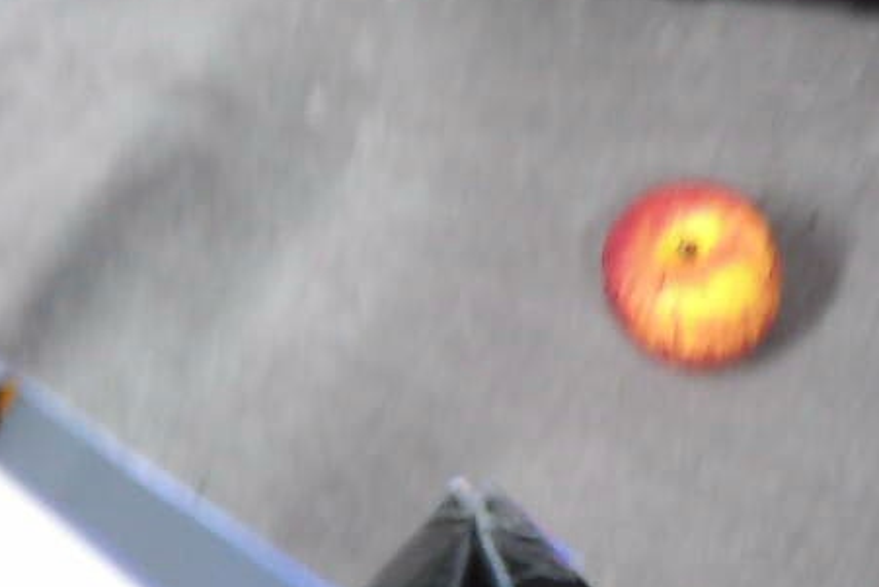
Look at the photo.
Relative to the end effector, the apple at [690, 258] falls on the right.
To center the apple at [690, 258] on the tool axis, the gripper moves 84 millimeters to the right and 20 millimeters down.
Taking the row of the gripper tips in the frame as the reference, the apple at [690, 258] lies above it.
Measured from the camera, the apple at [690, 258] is 340 millimeters away.
